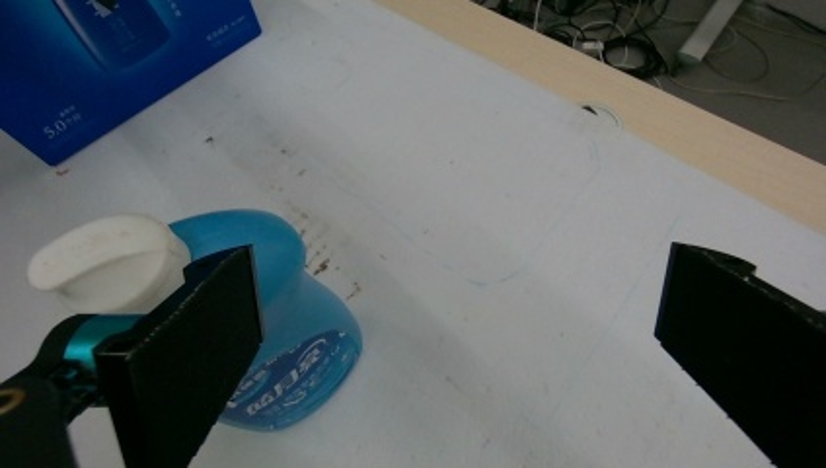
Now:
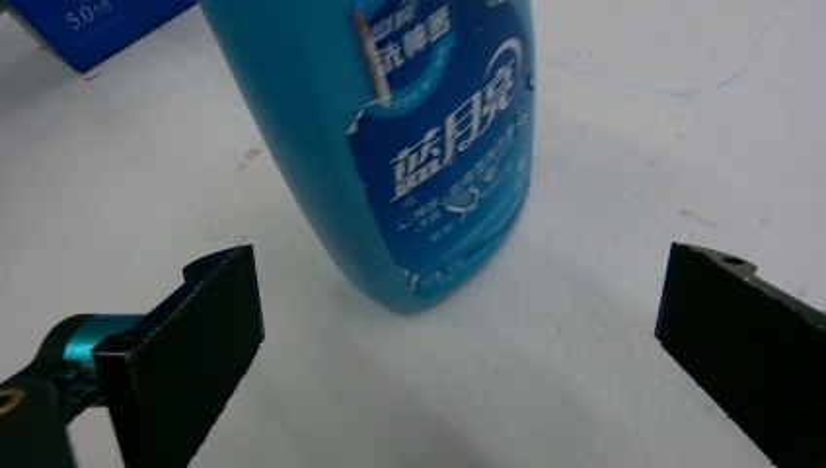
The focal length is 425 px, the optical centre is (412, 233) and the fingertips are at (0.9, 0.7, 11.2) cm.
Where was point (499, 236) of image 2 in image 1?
[332, 391]
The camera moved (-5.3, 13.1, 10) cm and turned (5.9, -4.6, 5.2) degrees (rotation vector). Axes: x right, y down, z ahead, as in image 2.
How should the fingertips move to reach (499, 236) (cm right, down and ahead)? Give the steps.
In image 1: (332, 391)
Lens distortion: small
Corrected for the turn = (332, 391) rotated by (-5.9, 4.6, -5.2) degrees = (381, 446)
Shift in y = 446 - 236 = 210 px
Pixels from centre = 446 - 233 = 213 px
Depth = (focal length * move down - pixels from centre * move ahead) / shift = (425 * 13.1 - 213 * 10) / 210 = (5567.5 - 2130) / 210 = 3437.5 / 210 = 16.4 cm
Right of the camera = (x - centre x) * depth / focal length = (499 - 412) * 16.4 / 425 = 3.4 cm
Down from the camera = (y - centre y) * depth / focal length = (236 - 233) * 16.4 / 425 = 0.1 cm
From the fingertips = (right, down, depth) - fingertips = (3.4, 0.1, 16.4) - (0.9, 0.7, 11.2) = (2.5, -0.6, 5.2) cm
Would the fingertips close on that exact spot? no
